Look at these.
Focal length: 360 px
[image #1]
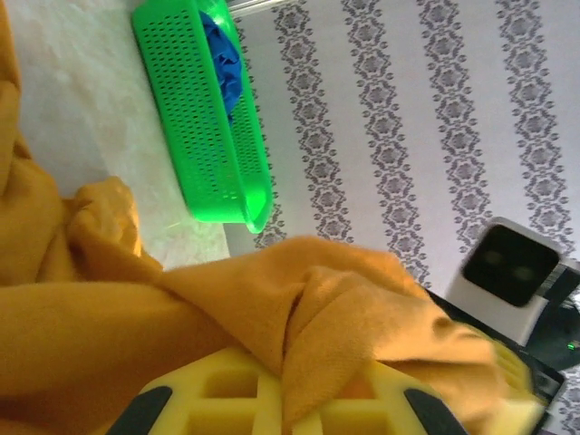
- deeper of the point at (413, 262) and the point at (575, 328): the point at (413, 262)
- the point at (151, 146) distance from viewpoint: 45.5 cm
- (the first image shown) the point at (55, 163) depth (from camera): 28.9 cm
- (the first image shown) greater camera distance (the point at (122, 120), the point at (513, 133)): the point at (513, 133)
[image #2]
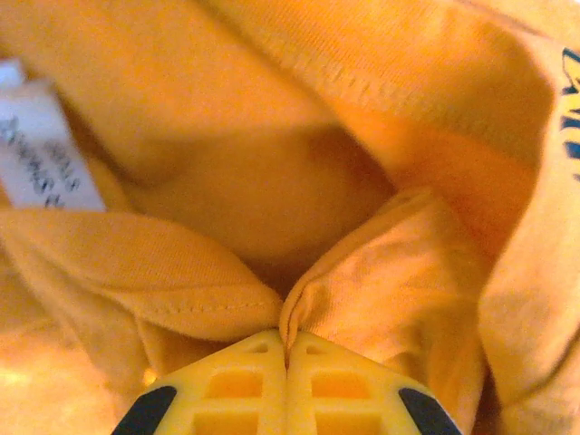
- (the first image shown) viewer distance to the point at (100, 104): 36.5 cm
